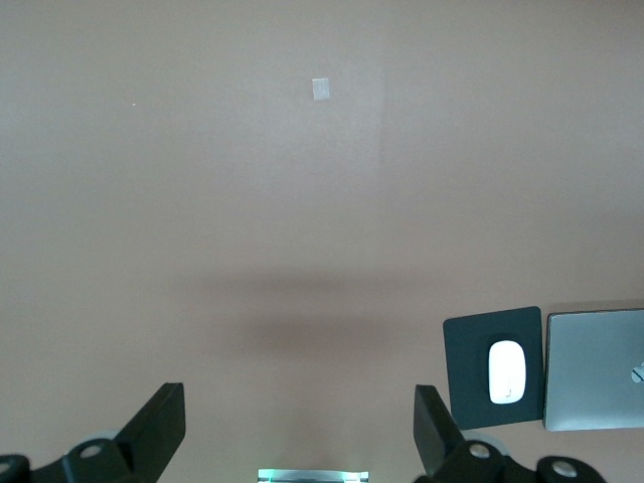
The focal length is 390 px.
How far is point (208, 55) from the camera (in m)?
0.566
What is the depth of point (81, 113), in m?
0.579
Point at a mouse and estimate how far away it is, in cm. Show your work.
Position in the image: (507, 372)
Endpoints: (507, 340), (507, 404)
Size in the image = 404 - 340 = 64 px
True size ~ 11.0 cm
Depth = focal length * true size / size in the image = 390 * 11.0 / 64 = 67.0 cm
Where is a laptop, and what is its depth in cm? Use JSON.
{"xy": [600, 367], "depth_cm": 64.5}
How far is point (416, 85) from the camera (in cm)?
57.4
